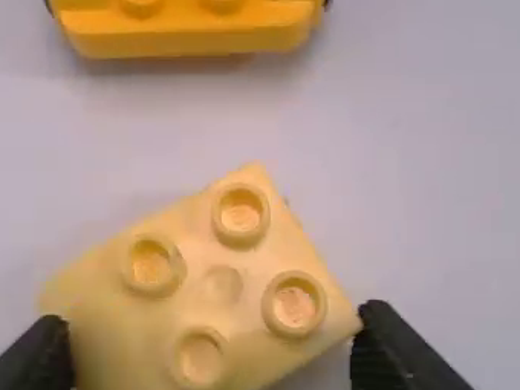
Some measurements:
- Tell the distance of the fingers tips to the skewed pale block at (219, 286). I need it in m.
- 0.010 m
